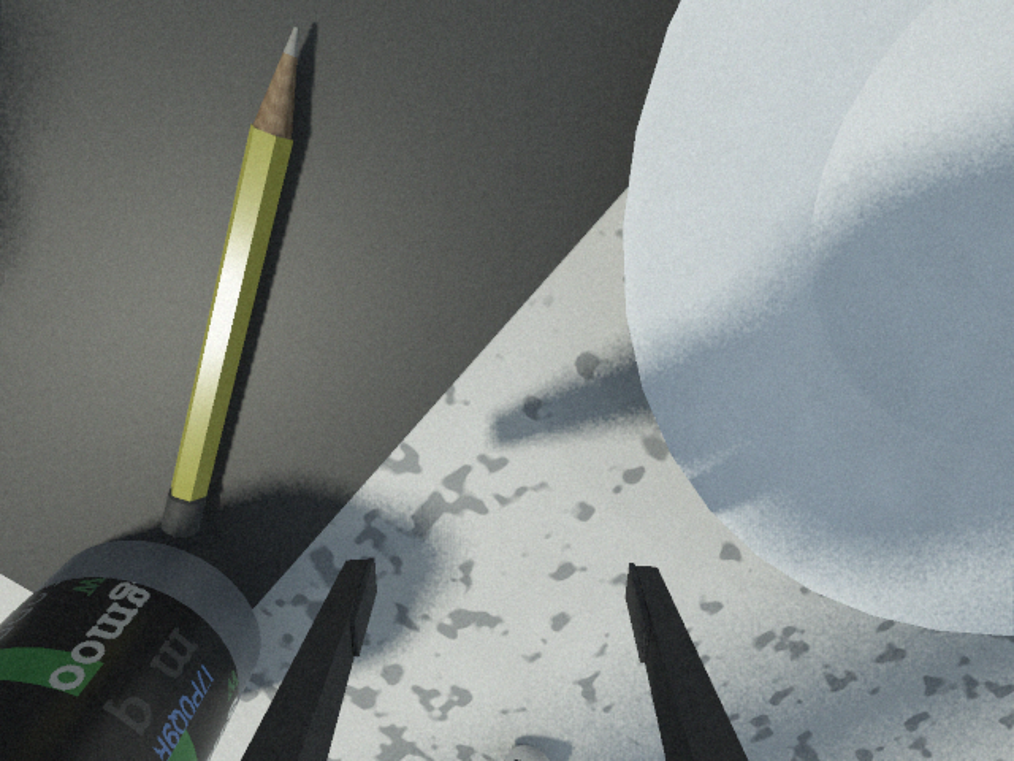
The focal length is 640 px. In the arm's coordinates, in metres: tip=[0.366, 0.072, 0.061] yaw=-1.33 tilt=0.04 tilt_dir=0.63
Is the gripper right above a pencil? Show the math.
Pencil: pixel (233, 295)
Going straight down, the gripper lands at: (506, 469)
Offset right in the picture: about -0.058 m
Offset up in the picture: about 0.044 m
Picture right, in the arm's axes = (cos(yaw), sin(yaw)) = (cos(-1.33), sin(-1.33)) = (0.238, -0.971)
Picture up, in the arm's axes = (-sin(yaw), cos(yaw)) = (0.971, 0.238)
Move = offset right * picture right + offset up * picture up = -0.058 * (0.238, -0.971) + 0.044 * (0.971, 0.238) = (0.029, 0.067) m
Goal = tip + move = (0.366, 0.072) + (0.029, 0.067) = (0.395, 0.139) m
Length of the move = sqrt(0.029^2 + 0.067^2) = 0.073 m
Lined up (within 0.02 m)? 0.073 >= 0.02, so no
